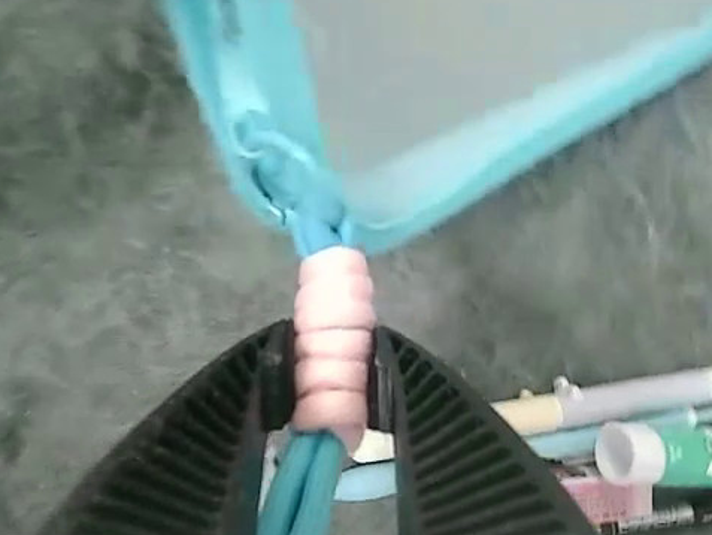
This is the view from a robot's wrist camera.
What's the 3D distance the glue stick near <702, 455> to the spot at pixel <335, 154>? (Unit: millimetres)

Approx. 158 mm

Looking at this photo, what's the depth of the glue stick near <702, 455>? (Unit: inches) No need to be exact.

Approx. 9 in

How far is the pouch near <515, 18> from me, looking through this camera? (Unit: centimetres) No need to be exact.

Approx. 23 cm

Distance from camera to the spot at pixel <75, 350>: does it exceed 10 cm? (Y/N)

Y

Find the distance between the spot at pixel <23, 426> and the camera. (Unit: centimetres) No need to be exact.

Approx. 22 cm

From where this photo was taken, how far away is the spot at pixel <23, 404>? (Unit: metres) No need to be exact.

Approx. 0.22 m

